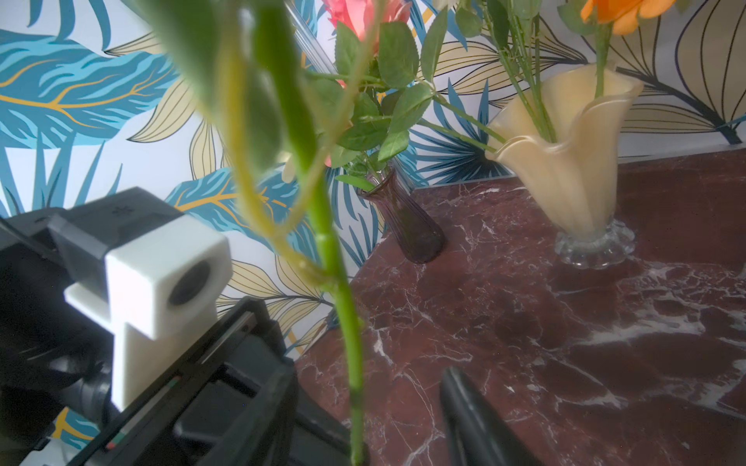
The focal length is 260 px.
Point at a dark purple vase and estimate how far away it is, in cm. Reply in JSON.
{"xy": [418, 233], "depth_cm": 57.9}
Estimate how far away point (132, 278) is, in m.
0.082
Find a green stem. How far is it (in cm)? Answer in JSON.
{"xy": [602, 66], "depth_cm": 28.3}
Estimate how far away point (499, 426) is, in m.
0.065
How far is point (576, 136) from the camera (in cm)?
25.7
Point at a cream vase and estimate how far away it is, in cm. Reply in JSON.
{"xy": [565, 172], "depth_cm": 28.5}
